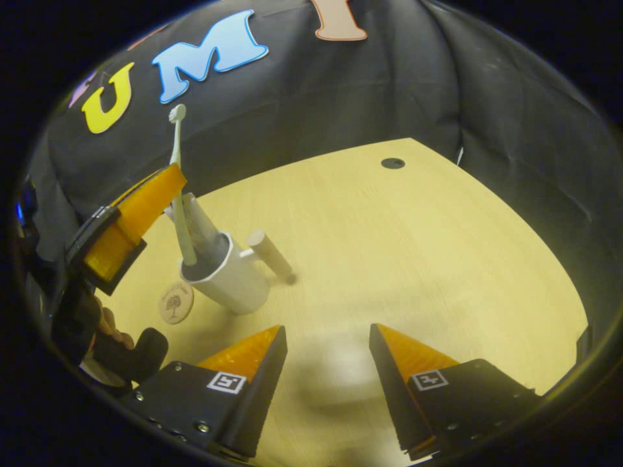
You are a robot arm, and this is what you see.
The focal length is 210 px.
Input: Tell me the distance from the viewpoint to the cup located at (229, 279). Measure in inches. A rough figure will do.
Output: The cup located at (229, 279) sits about 8 in away.
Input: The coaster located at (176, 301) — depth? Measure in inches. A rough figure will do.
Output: Looks like 12 in.
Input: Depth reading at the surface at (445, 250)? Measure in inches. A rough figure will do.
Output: The surface at (445, 250) sits about 9 in away.
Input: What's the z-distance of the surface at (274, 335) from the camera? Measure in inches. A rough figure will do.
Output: 5 in or so.
